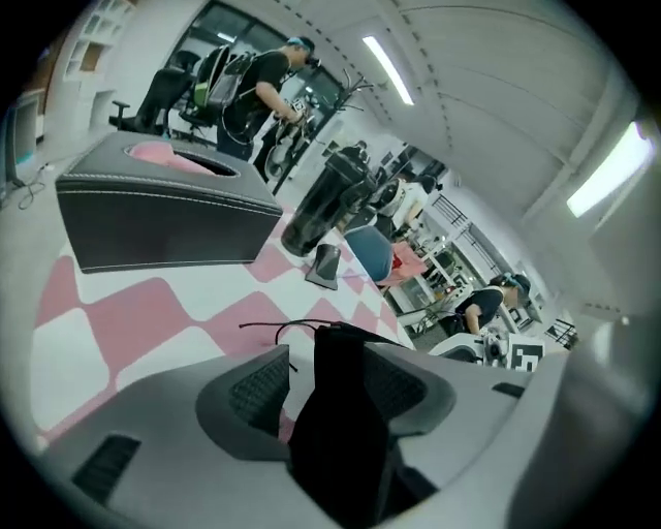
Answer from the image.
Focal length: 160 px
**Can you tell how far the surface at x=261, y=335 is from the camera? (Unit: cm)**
15.8

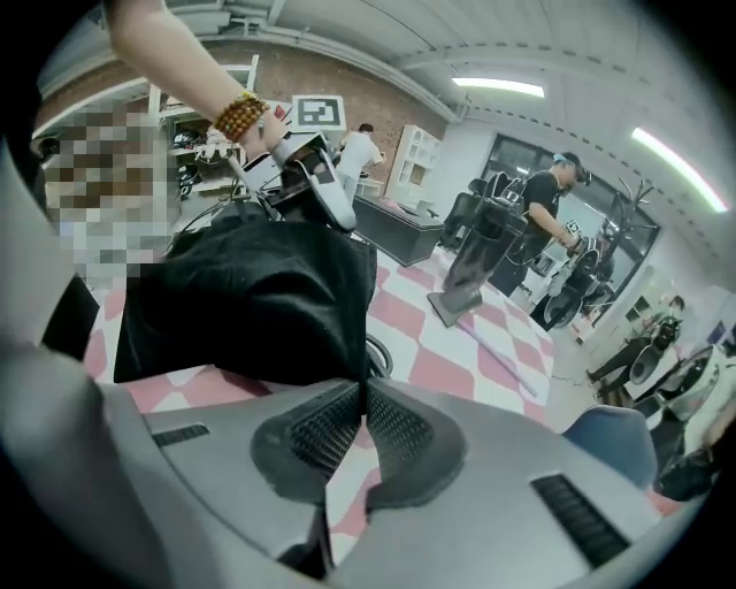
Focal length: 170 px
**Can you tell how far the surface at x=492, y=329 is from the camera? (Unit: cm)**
27.8

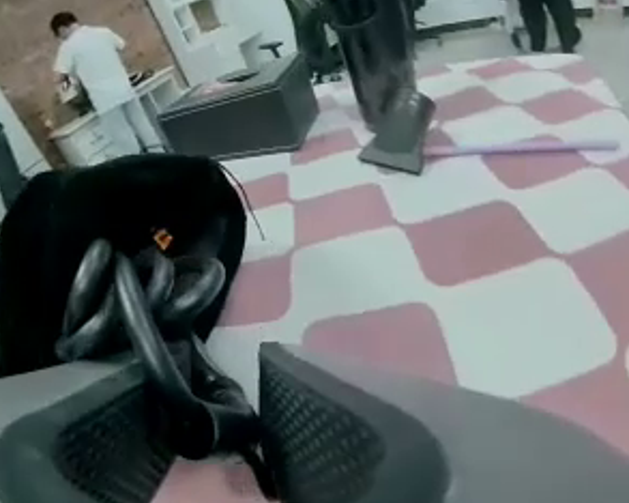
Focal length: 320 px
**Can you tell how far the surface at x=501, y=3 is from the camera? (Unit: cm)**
248.4

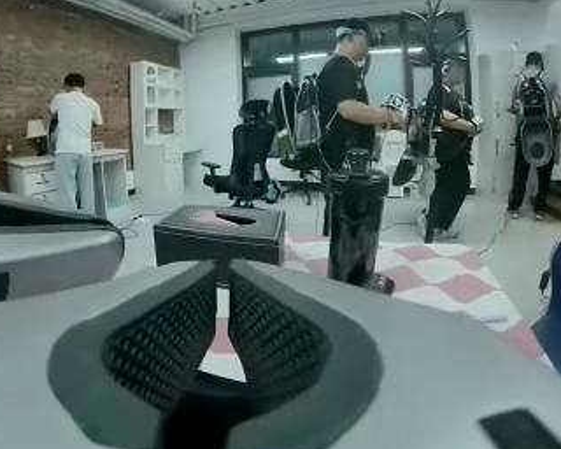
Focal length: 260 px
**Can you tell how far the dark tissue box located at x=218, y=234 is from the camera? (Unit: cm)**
41.0

